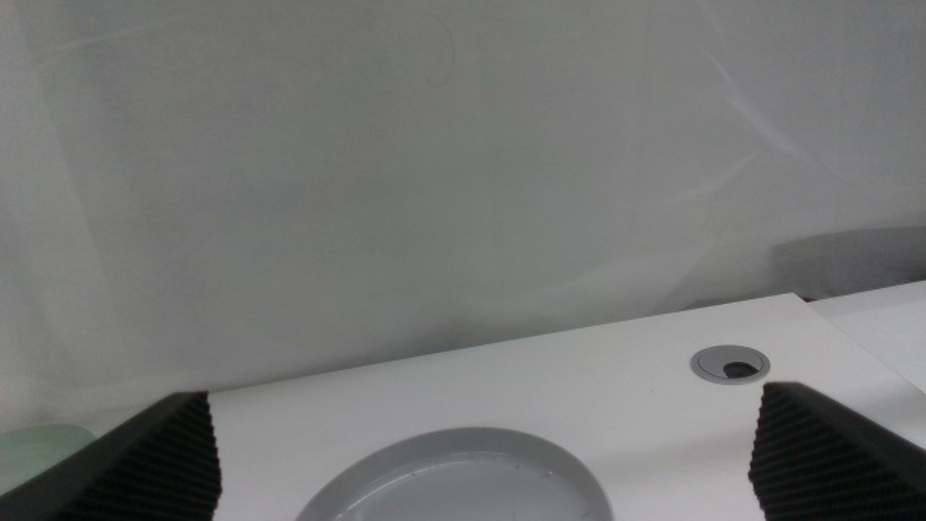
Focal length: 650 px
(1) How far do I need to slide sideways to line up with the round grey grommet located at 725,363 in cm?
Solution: About 19.8 centimetres right, I think.
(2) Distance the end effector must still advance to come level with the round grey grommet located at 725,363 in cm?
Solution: 35.7 centimetres forward.
